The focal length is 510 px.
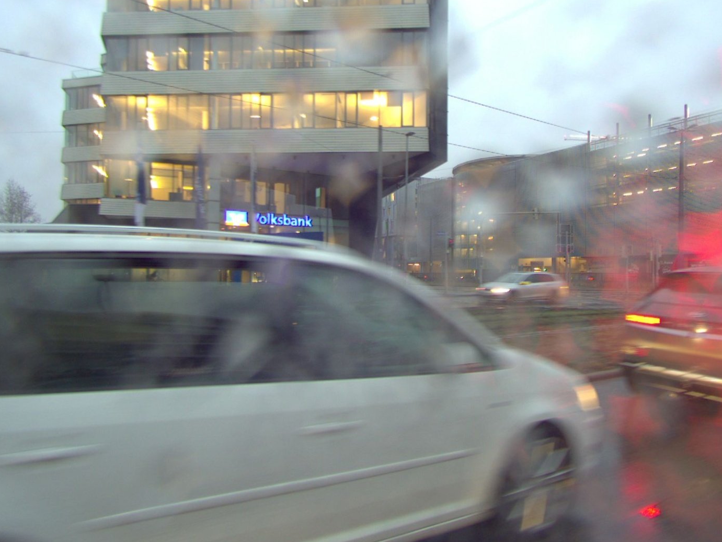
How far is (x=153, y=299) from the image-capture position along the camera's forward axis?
2.01 metres

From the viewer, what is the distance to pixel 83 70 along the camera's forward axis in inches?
75.2

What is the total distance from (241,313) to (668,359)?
4.91m

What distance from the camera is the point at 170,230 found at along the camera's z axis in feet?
7.27

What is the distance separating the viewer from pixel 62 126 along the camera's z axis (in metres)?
1.96

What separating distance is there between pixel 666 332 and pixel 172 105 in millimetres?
5298

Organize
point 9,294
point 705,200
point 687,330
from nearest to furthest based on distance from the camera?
point 9,294
point 687,330
point 705,200

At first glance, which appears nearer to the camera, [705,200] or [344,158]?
[344,158]

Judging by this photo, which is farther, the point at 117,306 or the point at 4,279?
the point at 117,306

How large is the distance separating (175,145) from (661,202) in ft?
237

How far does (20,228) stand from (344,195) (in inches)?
1588

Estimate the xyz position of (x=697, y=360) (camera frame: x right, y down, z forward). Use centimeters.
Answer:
(334, 85, 513)

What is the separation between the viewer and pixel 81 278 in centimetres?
193

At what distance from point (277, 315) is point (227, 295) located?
23cm

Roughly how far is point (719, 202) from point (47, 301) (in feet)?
281

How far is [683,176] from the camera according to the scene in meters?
74.0

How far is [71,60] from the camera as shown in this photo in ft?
5.68

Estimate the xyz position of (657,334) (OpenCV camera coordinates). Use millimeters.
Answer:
(3097, 629, 5379)

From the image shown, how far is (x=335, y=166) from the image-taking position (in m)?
37.3

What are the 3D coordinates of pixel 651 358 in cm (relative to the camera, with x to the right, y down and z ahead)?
(309, 89, 548)

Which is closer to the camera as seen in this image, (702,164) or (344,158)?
(344,158)

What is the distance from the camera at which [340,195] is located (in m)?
41.7

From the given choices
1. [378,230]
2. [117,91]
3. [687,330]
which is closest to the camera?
[117,91]
